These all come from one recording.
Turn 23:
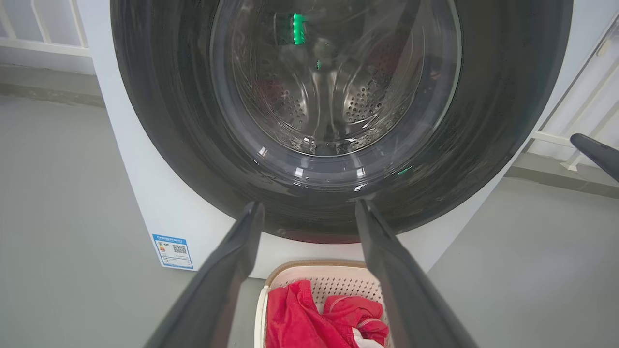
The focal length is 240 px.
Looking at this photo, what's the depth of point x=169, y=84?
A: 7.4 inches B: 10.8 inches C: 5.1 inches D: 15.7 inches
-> B
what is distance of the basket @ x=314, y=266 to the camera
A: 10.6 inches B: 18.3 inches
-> B
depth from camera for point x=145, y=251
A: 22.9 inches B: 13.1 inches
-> A
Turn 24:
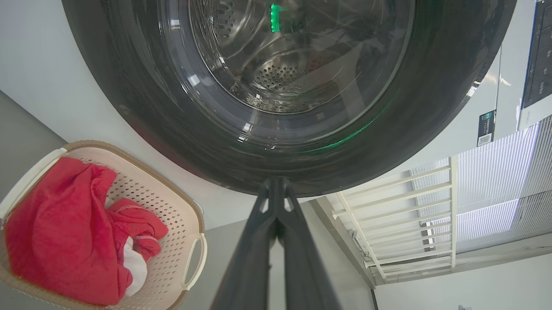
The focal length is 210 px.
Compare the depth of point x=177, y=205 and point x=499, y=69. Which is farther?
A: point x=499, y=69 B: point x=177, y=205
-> B
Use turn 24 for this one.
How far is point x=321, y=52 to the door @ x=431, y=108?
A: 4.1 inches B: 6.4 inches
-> B
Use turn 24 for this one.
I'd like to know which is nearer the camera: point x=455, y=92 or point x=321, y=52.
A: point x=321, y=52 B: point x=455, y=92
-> B
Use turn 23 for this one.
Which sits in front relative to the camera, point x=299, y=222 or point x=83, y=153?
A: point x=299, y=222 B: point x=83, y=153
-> A
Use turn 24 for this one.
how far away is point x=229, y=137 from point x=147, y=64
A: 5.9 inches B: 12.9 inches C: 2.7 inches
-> A
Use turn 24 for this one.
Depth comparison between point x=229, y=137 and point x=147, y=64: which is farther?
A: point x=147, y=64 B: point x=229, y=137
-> B
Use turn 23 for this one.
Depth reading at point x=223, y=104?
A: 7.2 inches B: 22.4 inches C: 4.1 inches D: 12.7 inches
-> D
